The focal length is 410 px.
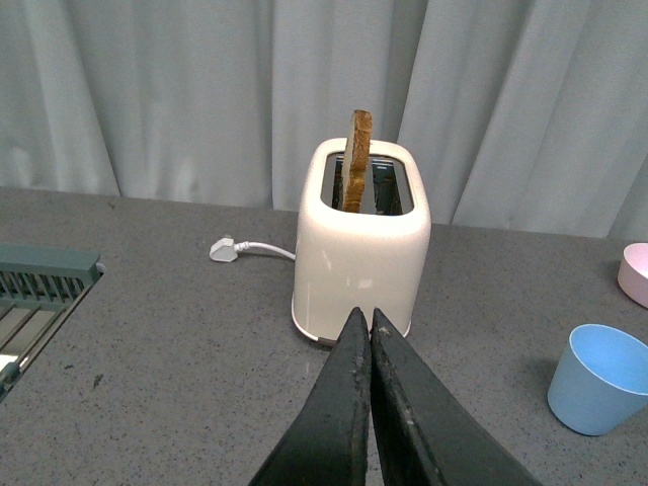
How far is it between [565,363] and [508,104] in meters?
0.358

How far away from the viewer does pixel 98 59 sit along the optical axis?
1.930ft

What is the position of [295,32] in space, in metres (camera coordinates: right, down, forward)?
(-0.038, -0.291, 0.541)

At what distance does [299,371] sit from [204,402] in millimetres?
99

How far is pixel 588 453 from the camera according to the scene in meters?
0.367

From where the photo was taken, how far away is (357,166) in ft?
1.162

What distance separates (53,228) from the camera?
0.620 meters

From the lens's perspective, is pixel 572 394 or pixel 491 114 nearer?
pixel 572 394

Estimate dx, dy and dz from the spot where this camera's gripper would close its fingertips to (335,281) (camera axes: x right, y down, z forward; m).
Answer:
(0.001, 0.013, 0.288)

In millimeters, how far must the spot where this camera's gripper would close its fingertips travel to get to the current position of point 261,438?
308

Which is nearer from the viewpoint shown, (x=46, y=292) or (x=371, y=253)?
(x=371, y=253)

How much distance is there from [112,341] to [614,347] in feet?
1.690

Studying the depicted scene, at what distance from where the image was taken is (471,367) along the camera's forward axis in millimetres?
443

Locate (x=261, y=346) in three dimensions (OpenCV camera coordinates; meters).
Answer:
(-0.068, 0.108, 0.447)

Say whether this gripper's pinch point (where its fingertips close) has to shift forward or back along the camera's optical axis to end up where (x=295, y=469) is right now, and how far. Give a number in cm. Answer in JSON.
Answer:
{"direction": "back", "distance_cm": 4.6}

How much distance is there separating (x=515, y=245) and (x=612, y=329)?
289 millimetres

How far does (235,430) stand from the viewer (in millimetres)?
366

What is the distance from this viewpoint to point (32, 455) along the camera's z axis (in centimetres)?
33.8

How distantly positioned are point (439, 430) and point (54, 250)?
637mm

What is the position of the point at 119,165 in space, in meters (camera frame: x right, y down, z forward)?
(-0.349, -0.143, 0.690)

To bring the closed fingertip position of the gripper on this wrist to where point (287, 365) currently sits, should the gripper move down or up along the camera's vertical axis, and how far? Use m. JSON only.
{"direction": "down", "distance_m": 0.104}

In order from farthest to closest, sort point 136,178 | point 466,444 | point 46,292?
point 136,178
point 46,292
point 466,444

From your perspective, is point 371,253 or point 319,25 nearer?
point 371,253

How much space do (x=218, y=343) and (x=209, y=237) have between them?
217 mm

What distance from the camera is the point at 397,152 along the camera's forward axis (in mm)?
491

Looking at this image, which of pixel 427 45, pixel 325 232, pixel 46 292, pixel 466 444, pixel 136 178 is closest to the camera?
pixel 466 444

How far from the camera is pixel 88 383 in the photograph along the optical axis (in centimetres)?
39.7
